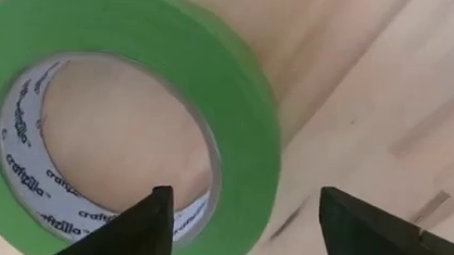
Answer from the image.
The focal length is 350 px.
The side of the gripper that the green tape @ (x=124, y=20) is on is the left.
